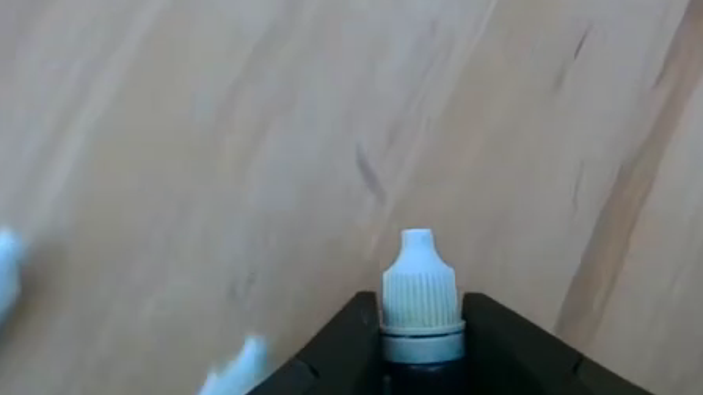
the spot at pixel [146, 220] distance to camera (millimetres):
116
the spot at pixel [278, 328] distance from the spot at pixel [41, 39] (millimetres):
86
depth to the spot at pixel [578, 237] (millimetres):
124
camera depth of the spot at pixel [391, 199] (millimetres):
121
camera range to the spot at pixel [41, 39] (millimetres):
120
